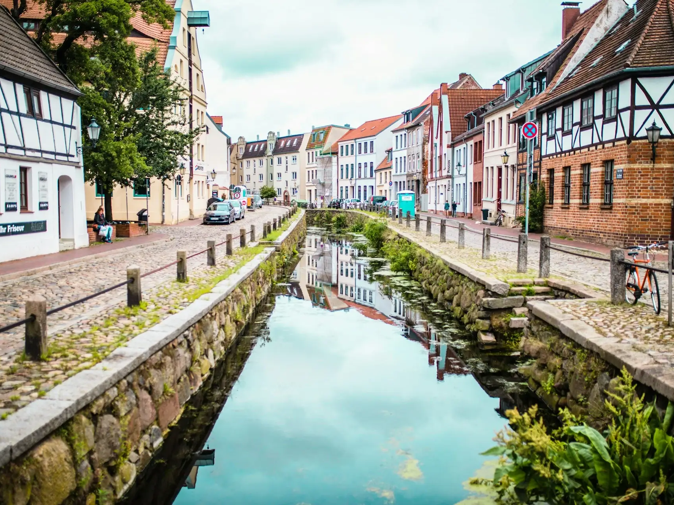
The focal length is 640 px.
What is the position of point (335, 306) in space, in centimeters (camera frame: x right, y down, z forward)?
(-3, 146, 1727)

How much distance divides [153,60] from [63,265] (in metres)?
14.7

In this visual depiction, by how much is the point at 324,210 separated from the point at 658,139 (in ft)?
167

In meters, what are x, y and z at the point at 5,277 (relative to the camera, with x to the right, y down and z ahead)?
(-6.92, 0.52, 13.56)

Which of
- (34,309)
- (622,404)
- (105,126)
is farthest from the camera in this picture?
(105,126)

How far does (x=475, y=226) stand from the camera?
34.2 metres

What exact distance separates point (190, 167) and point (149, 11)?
20426 mm

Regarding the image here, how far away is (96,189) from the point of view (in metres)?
32.9

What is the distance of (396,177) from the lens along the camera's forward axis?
72009mm

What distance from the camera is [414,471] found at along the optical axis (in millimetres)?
7117

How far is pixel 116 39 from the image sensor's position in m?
23.4

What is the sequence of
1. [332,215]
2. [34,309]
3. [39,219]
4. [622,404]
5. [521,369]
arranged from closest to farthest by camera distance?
[622,404] → [34,309] → [521,369] → [39,219] → [332,215]

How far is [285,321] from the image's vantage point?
49.3 ft

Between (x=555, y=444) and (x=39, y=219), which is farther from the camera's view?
(x=39, y=219)

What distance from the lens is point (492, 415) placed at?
28.3 feet

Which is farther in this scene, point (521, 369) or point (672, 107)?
point (672, 107)

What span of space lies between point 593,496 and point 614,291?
5.28m

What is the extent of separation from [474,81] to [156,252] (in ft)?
155

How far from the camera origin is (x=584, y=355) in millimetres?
7282

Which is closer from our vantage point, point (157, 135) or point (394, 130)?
point (157, 135)

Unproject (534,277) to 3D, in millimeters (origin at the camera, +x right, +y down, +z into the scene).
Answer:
(3810, 493, 12366)

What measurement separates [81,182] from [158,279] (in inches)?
362

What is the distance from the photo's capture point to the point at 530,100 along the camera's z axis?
3033cm
